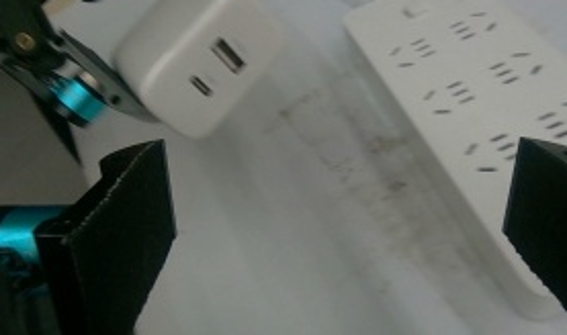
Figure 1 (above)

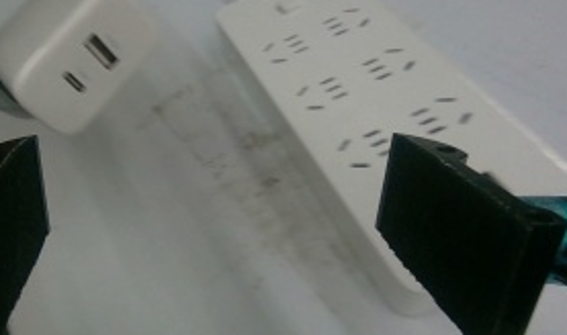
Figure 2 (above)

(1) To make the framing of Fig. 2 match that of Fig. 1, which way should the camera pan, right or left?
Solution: left
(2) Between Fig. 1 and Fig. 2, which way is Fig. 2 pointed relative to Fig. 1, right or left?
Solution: right
